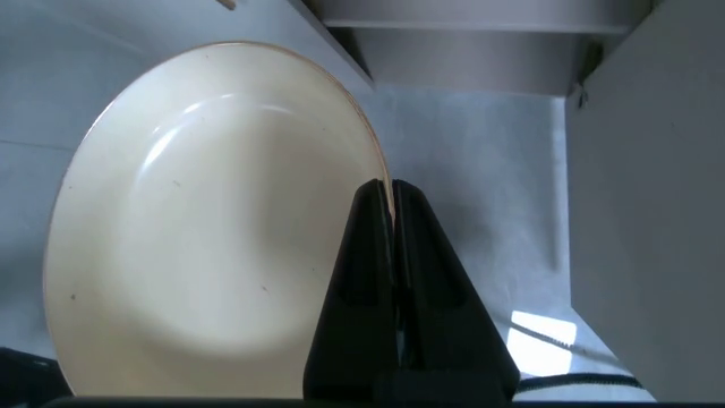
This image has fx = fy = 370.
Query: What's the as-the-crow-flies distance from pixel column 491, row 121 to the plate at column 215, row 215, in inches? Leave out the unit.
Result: 30.1
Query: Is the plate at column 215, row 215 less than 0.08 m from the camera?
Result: no
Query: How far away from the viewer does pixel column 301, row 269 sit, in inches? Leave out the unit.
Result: 6.3
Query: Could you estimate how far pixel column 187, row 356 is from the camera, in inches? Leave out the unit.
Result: 6.3
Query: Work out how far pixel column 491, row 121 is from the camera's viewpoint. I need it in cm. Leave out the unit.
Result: 82.5
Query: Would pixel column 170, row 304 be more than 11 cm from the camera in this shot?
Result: yes
